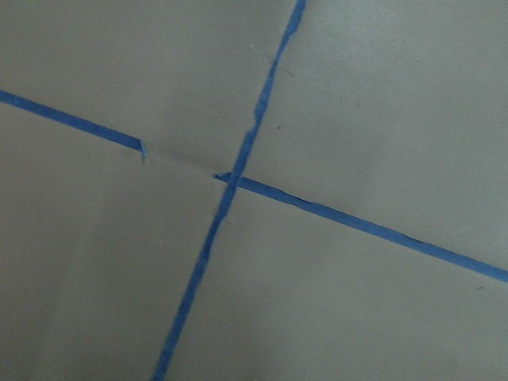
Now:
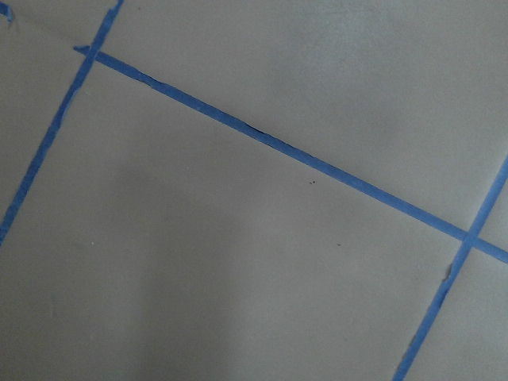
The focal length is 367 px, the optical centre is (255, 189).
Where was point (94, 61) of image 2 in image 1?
[237, 187]
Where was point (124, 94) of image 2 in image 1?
[272, 218]
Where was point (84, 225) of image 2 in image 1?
[245, 363]
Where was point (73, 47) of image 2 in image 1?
[214, 175]
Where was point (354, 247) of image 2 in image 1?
out of view
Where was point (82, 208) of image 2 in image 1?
[241, 344]
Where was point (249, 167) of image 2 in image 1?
[413, 281]
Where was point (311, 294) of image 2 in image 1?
out of view
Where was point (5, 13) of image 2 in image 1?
[139, 148]
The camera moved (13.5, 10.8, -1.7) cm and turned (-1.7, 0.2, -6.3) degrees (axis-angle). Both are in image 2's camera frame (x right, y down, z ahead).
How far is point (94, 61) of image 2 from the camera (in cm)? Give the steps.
In image 1: (237, 187)
Lens distortion: small
Without the rotation = (237, 187) rotated by (1.7, -0.2, 6.3) degrees = (237, 174)
Shift in x = 237 - 94 = 143 px
Pixels from centre = 237 - 255 = -18 px
Depth = (focal length × move right - pixels from centre × move ahead) / shift = (367 × 13.5 - (-18) × (-1.7)) / 143 = (4954.5 - 30.6) / 143 = 4923.9 / 143 = 34.4 cm
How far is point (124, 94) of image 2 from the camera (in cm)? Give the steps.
In image 1: (272, 218)
Lens distortion: small
Without the rotation = (272, 218) rotated by (1.7, -0.2, 6.3) degrees = (268, 209)
Shift in x = 268 - 124 = 144 px
Pixels from centre = 268 - 255 = 13 px
Depth = (focal length × move right - pixels from centre × move ahead) / shift = (367 × 13.5 - 13 × (-1.7)) / 144 = (4954.5 - (-22.1)) / 144 = 4976.6 / 144 = 34.6 cm
